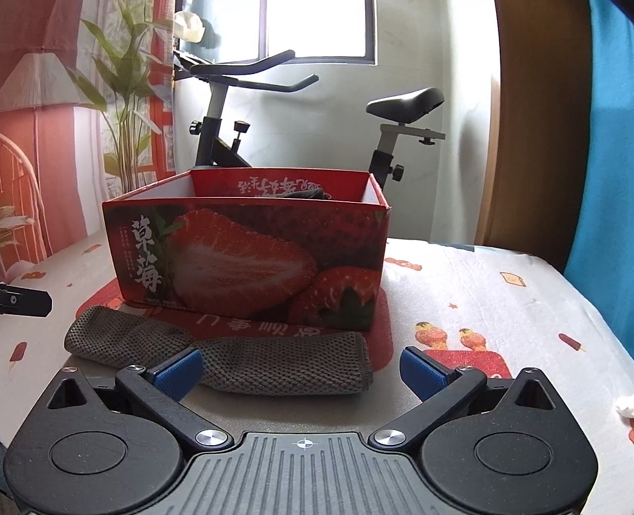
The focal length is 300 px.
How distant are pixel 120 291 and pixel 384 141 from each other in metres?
0.81

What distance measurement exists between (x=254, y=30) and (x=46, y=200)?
1.23 m

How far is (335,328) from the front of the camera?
11.77 inches

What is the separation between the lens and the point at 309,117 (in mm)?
1132

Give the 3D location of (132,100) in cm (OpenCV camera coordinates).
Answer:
(-47.8, -42.6, 61.5)

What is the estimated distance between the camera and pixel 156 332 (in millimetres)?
236

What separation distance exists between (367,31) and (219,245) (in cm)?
131.8

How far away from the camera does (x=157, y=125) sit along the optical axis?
74.4 centimetres

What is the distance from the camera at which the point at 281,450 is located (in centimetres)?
5.1

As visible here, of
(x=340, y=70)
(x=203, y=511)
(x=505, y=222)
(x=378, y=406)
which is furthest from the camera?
(x=340, y=70)

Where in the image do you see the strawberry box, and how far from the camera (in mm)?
[251,254], 276 mm

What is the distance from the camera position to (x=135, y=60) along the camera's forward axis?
572 mm

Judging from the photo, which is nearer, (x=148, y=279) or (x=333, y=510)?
(x=333, y=510)

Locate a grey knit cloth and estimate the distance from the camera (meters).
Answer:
(243, 359), 0.225 meters

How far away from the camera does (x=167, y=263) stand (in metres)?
0.29

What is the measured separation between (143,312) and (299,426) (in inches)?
9.06

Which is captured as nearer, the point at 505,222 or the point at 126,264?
the point at 126,264

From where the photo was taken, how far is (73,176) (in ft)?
1.60

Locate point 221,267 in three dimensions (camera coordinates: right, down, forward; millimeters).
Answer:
(-93, 9, 285)
